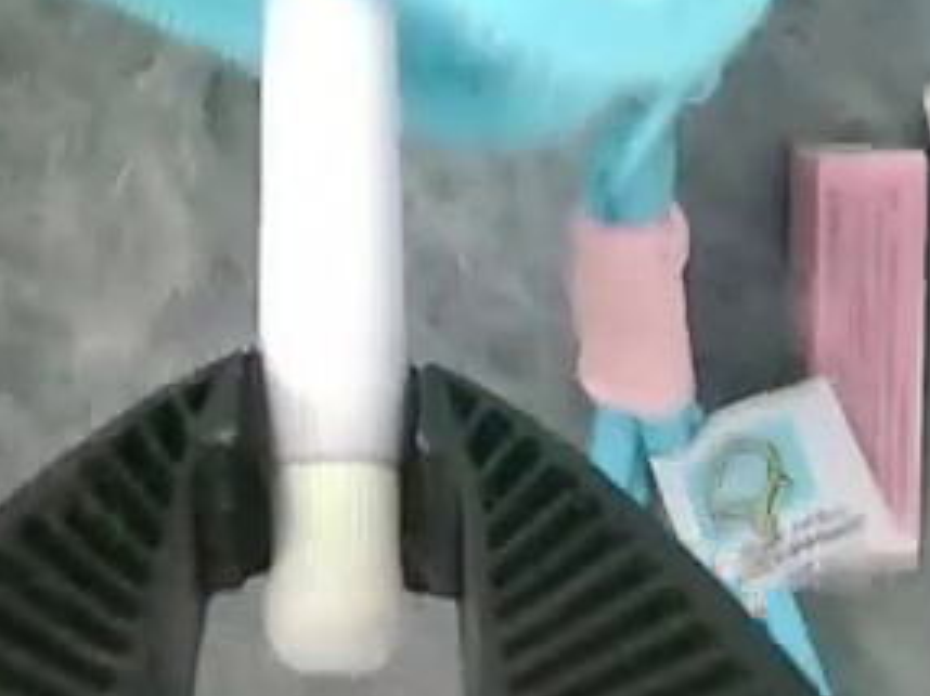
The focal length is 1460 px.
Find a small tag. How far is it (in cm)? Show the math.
Position in the image: (775, 502)
Edge pixels: (728, 410), (816, 585)
Apparent size = √((816 - 728)² + (585 - 410)²) = 196 px
Physical size ≈ 2.9 cm
Distance = focal length · physical size / apparent size = 1460 · 2.9 / 196 = 21.6 cm
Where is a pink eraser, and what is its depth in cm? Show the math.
Position in the image: (863, 200)
Edge pixels: (804, 359), (921, 359)
Apparent size = 921 - 804 = 117 px
Physical size ≈ 1.6 cm
Distance = focal length · physical size / apparent size = 1460 · 1.6 / 117 = 20.0 cm
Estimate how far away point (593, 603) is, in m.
0.10
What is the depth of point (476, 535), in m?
0.11
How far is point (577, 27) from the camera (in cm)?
15.2
